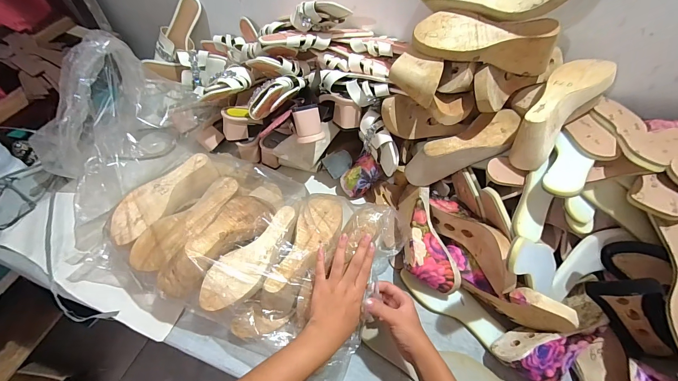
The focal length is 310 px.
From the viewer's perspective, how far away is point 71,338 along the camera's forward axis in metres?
1.07

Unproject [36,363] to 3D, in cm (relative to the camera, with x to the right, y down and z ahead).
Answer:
(-99.2, 56.8, 100.6)

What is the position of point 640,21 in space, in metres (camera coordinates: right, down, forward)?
(0.507, -0.285, 0.517)

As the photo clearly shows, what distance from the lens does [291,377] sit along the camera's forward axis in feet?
1.20

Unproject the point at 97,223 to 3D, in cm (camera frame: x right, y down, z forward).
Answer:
(-44.4, 6.1, 56.4)

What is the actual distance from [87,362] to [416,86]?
1415 millimetres

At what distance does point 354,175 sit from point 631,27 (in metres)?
0.55

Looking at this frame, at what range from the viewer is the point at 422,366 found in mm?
402

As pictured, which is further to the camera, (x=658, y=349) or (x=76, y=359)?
(x=76, y=359)

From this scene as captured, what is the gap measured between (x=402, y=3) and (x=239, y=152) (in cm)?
49.1

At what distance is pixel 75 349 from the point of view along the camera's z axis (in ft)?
3.51

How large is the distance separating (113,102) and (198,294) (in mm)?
430

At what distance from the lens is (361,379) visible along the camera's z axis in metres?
0.49

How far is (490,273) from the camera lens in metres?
0.52

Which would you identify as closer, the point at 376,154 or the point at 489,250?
the point at 489,250

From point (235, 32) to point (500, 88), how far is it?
27.30 inches

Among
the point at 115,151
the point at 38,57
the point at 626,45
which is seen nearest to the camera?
the point at 626,45

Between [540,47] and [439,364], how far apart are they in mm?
497

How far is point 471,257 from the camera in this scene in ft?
1.85

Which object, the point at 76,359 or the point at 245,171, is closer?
the point at 245,171

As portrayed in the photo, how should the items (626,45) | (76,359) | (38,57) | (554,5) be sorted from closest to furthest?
(554,5), (626,45), (38,57), (76,359)

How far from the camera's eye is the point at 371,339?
1.709 ft

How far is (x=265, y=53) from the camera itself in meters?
0.68
